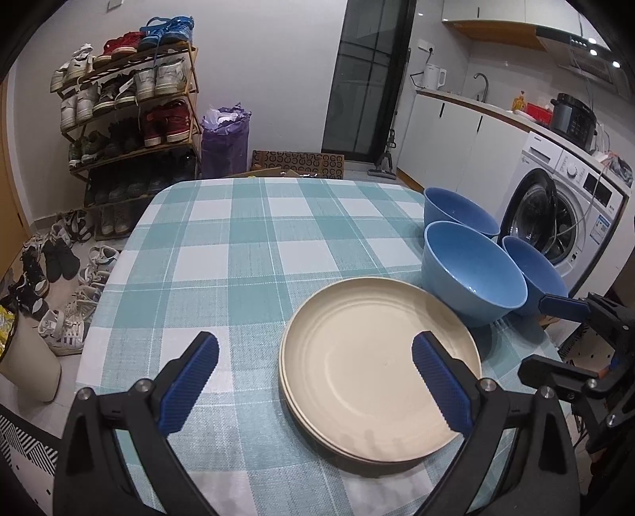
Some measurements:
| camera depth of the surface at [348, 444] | 6 inches. |
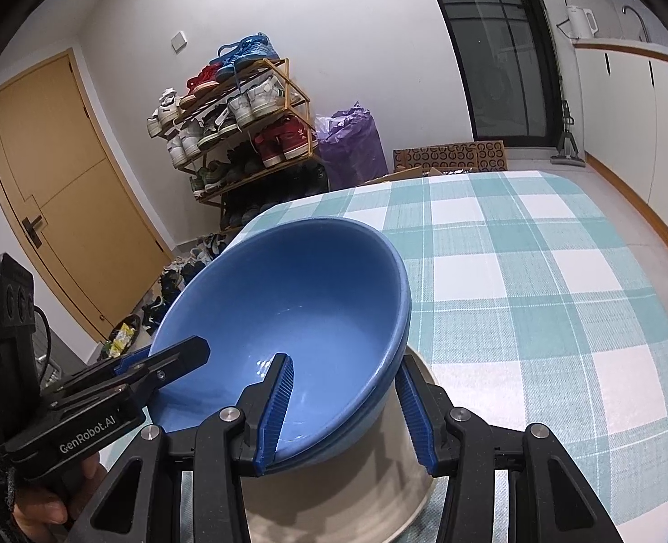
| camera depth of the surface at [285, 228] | 8 inches. |
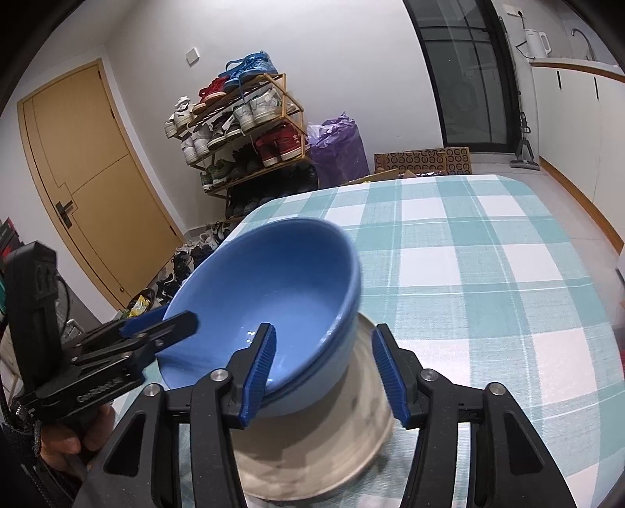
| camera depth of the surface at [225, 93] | 31 inches. |
